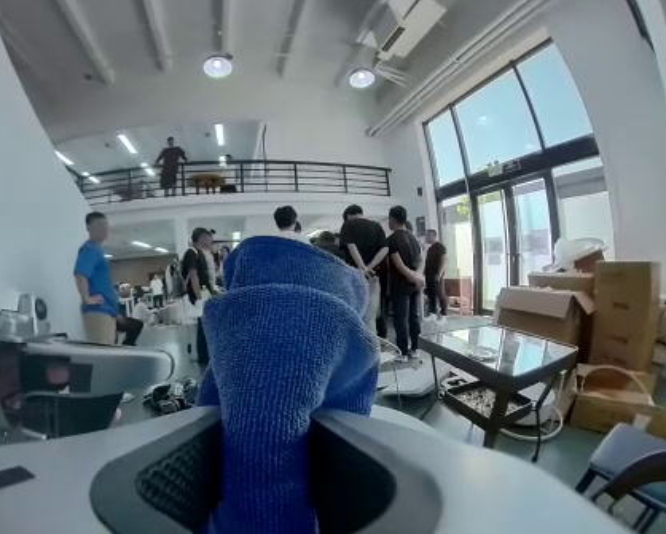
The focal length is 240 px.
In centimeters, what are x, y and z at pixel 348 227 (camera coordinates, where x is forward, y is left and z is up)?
(261.7, -16.8, 42.5)

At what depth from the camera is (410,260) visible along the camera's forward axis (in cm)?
265.7

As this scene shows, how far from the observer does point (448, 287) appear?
16.227ft

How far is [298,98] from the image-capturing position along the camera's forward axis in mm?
5509

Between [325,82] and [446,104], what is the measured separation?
3013mm

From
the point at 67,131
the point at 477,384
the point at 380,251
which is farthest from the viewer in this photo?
the point at 67,131

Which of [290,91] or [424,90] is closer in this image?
[424,90]

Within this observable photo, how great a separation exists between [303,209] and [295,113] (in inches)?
103.53

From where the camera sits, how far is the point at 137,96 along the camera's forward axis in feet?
12.78

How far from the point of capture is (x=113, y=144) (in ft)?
15.36

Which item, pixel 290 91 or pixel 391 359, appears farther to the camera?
pixel 290 91

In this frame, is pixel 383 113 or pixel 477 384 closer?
pixel 477 384

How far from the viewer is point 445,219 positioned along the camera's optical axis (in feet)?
17.88

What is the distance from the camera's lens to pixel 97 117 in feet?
11.62

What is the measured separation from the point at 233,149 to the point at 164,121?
2366 mm

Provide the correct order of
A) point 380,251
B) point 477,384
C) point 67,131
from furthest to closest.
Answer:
point 67,131 → point 380,251 → point 477,384

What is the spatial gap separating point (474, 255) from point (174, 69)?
7.87m

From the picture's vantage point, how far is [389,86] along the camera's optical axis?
5616 mm

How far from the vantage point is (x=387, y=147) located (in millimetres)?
6525

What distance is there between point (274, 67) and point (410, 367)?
6.84 meters

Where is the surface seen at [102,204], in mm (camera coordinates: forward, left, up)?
(3484, 4659, 1448)

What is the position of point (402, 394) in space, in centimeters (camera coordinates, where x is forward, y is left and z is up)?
(167.8, -54.9, -92.4)

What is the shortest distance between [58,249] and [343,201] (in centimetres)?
530.3
